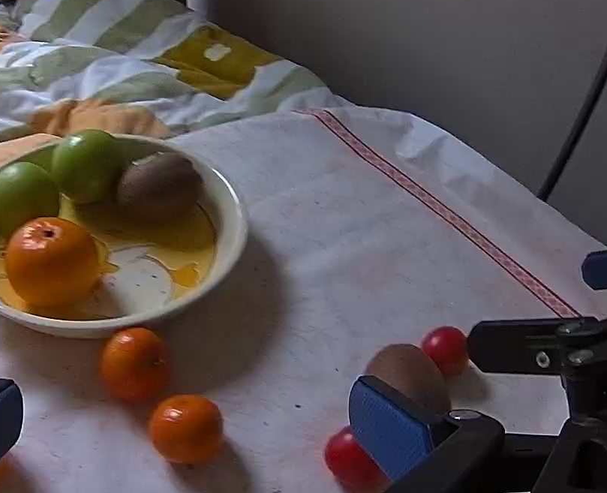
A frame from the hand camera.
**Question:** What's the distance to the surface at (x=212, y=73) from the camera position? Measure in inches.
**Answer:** 38.5 inches.

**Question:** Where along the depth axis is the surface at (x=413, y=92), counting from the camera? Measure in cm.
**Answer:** 107.9 centimeters.

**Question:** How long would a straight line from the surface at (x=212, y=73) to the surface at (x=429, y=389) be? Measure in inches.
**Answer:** 32.5 inches.

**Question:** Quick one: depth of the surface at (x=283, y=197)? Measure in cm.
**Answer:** 45.1 centimeters.

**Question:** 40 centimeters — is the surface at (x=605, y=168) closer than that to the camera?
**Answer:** No.

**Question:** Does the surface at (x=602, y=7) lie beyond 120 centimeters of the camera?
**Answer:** No.

